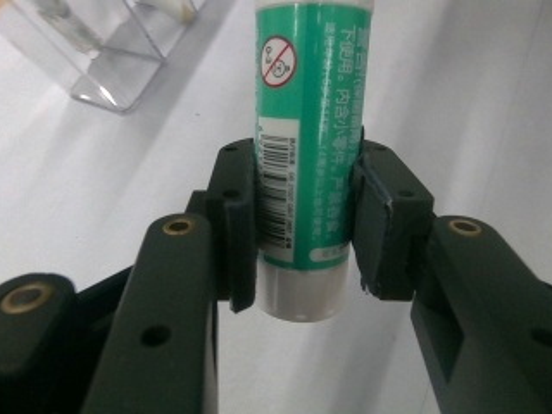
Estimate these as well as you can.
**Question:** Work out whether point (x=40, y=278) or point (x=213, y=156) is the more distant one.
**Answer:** Point (x=213, y=156) lies farther out.

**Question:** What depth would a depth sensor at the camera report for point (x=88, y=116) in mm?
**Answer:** About 235mm.

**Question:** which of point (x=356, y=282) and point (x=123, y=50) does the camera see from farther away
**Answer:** Point (x=123, y=50), it's more distant.

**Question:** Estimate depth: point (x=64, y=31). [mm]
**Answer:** Somewhere near 176mm.

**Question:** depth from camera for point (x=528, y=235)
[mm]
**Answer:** The depth is 147mm.

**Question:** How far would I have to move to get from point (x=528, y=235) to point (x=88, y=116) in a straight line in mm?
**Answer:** Around 245mm.

